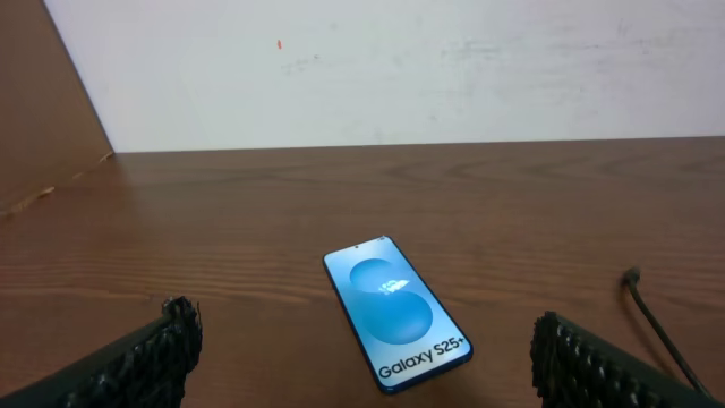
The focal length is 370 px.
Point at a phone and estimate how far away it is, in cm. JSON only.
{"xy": [414, 343], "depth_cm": 27.7}
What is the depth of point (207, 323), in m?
0.32
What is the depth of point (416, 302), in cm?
31.1
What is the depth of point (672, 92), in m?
0.54
